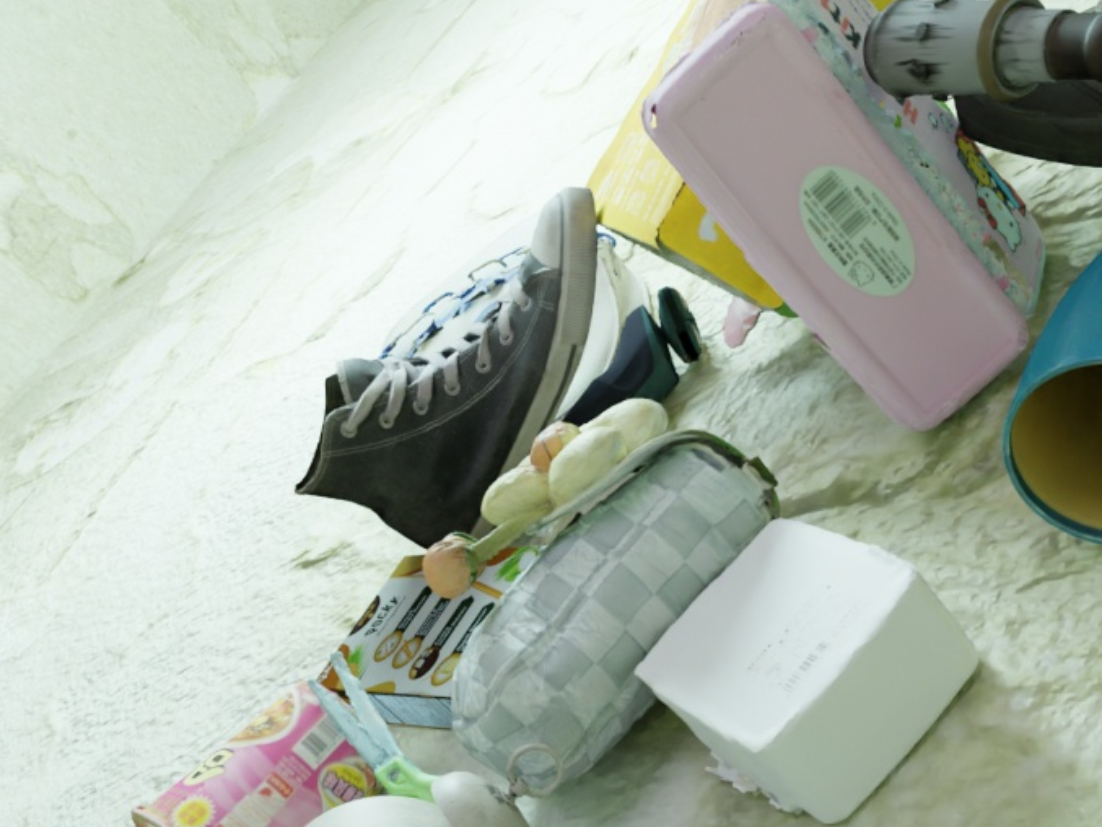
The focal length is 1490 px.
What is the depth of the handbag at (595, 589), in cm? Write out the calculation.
Edges: (716, 435), (492, 774)
True size ~ 18.1 cm
Size in the image = sqrt((716 - 492)**2 + (774 - 435)**2) = 406 px
Distance from the camera = focal length * true size / size in the image = 1490 * 18.1 / 406 = 66.4 cm
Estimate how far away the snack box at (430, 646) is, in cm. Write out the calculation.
Edges: (515, 547), (421, 728)
True size ~ 11.1 cm
Size in the image = sqrt((515 - 421)**2 + (728 - 547)**2) = 204 px
Distance from the camera = focal length * true size / size in the image = 1490 * 11.1 / 204 = 81.1 cm
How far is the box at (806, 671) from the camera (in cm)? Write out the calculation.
Edges: (917, 571), (721, 775)
True size ~ 11.2 cm
Size in the image = sqrt((917 - 721)**2 + (775 - 571)**2) = 283 px
Distance from the camera = focal length * true size / size in the image = 1490 * 11.2 / 283 = 59.0 cm
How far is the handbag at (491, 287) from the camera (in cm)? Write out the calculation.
Edges: (564, 192), (415, 359)
True size ~ 14.9 cm
Size in the image = sqrt((564 - 415)**2 + (359 - 192)**2) = 224 px
Distance from the camera = focal length * true size / size in the image = 1490 * 14.9 / 224 = 99.1 cm
